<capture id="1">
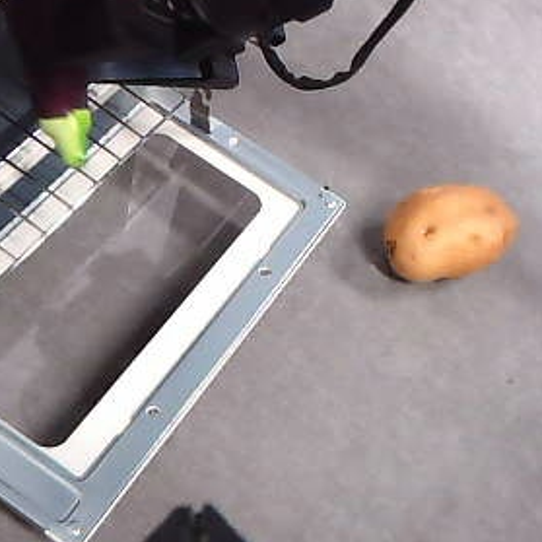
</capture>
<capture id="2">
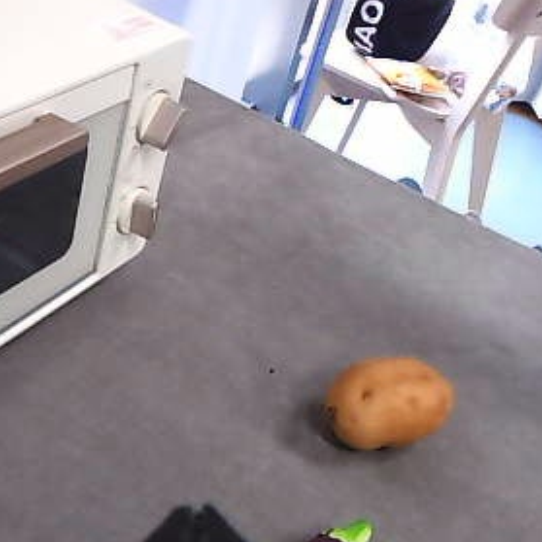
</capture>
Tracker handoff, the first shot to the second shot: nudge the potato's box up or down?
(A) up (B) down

(B) down

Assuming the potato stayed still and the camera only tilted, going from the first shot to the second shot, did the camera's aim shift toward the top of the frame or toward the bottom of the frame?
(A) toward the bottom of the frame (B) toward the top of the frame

(B) toward the top of the frame

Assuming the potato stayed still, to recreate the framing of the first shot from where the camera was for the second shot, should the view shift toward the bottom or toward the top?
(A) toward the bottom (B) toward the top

(A) toward the bottom

